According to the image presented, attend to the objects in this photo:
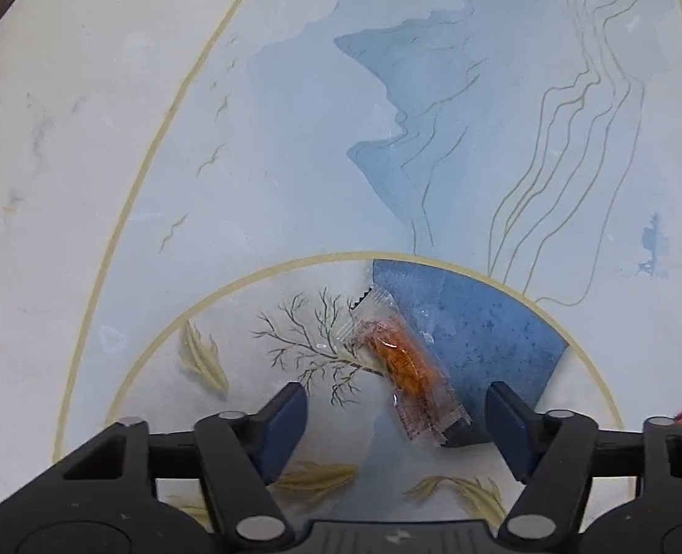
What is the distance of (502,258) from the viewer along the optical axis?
194mm

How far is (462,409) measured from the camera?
7.08 inches

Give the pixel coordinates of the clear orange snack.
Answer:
[405,368]

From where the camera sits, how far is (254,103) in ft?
0.681

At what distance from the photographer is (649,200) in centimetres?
20.3

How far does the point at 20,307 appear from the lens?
0.184m

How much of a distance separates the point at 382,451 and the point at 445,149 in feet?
0.449

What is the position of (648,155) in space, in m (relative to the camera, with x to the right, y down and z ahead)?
(0.169, -0.070, 0.210)

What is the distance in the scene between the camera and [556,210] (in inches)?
7.88

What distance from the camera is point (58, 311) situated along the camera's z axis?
0.184m

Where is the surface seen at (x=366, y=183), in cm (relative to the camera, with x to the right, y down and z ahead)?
(1.1, -4.1, 20.0)

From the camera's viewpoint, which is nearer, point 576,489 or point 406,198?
point 576,489

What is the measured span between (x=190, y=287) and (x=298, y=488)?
94 millimetres

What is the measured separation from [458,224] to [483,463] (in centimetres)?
10.4

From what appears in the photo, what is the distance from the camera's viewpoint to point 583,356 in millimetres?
185

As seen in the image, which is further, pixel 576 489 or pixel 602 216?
pixel 602 216
